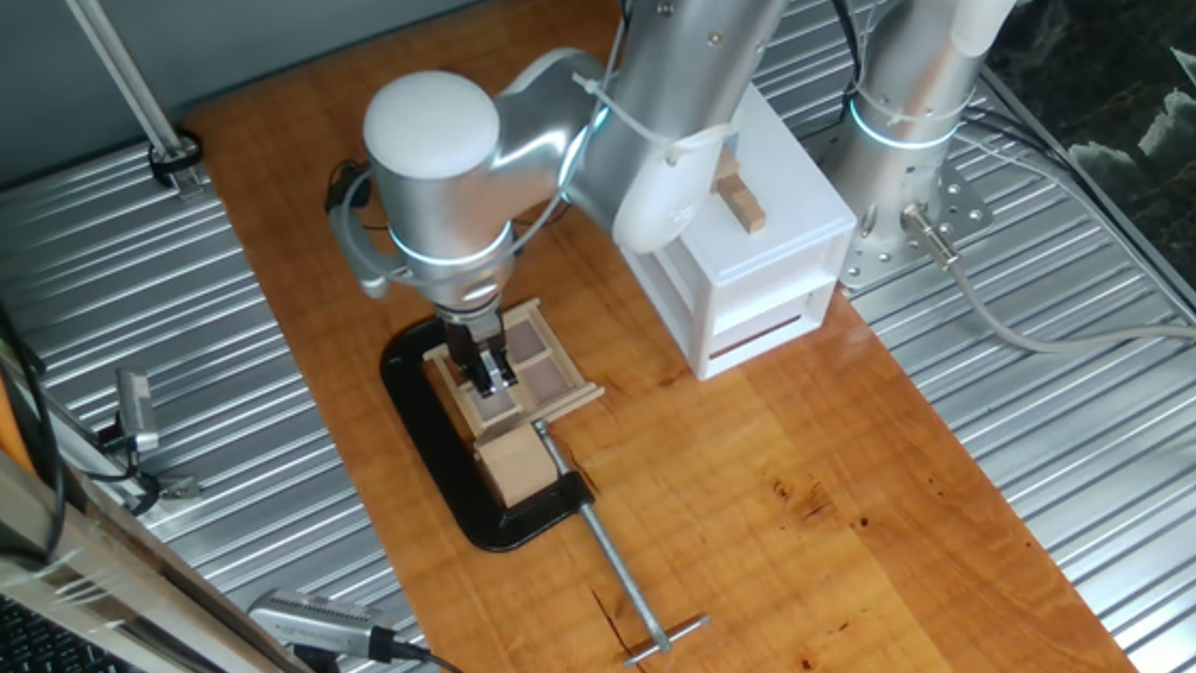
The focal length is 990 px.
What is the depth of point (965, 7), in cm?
89.8
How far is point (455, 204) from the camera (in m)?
0.733
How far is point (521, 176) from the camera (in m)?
0.750
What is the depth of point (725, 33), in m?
0.655
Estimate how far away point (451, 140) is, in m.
0.675
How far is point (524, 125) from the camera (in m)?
0.721
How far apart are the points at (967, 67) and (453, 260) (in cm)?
55.9
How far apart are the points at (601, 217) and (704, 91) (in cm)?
13.0
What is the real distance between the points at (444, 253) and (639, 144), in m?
0.185
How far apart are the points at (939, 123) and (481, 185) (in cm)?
55.7
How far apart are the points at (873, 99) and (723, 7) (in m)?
0.457
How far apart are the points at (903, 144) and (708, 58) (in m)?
0.479
